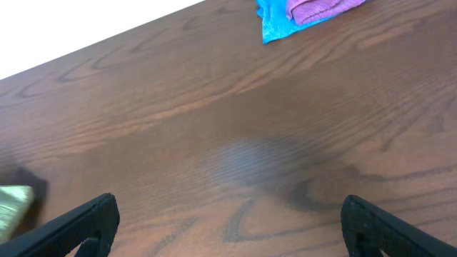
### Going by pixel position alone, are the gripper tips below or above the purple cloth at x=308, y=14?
below

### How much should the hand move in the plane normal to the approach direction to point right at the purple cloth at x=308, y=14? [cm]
right by 15.2, up by 8.5

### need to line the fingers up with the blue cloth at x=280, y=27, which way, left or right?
right

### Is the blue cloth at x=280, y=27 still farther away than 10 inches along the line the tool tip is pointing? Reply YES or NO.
YES

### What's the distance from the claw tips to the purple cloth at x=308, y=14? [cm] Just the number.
44.5

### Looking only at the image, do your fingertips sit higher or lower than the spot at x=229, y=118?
lower

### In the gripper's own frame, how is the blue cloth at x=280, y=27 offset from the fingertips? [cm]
right by 10.2, up by 6.2, forward by 41.9

